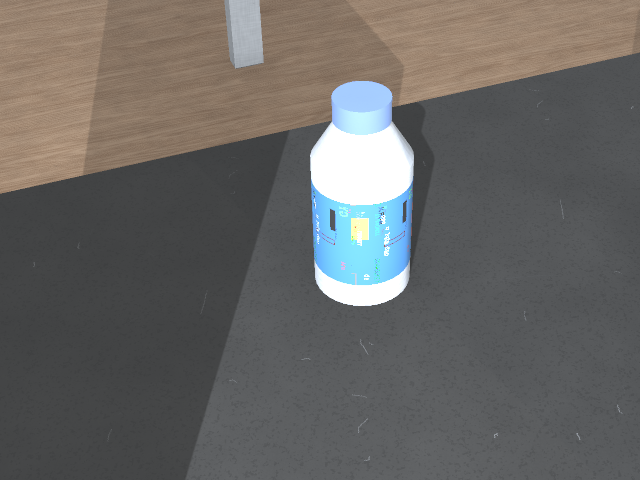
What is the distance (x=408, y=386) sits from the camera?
495mm

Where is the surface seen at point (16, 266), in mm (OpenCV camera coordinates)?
(-176, 15, 576)

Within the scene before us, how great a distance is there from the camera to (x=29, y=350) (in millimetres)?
522

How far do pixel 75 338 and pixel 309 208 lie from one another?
165 mm

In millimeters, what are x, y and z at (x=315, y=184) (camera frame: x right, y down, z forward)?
(-2, -28, 509)

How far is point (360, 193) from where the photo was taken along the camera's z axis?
1.618 feet

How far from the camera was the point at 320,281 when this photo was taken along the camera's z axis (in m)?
0.549

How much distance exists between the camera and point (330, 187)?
0.498 m

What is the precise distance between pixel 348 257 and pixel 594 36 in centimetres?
183.2

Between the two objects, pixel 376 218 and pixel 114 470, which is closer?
pixel 114 470

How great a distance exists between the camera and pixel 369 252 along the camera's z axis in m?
0.517

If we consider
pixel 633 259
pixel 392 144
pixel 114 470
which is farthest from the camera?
pixel 633 259

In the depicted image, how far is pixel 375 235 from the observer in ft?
1.676

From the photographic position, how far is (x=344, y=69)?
6.924 ft

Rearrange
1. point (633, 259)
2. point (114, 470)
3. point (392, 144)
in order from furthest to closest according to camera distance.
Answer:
point (633, 259), point (392, 144), point (114, 470)

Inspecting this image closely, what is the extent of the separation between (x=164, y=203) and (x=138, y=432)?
0.183 m

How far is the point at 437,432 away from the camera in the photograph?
472mm

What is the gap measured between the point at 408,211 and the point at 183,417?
156mm

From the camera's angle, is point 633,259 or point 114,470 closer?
point 114,470

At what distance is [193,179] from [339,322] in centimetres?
16.3

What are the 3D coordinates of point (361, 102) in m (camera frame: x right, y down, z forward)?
(0.020, -0.067, 0.484)

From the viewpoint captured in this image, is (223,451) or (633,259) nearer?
(223,451)

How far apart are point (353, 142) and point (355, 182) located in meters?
0.020
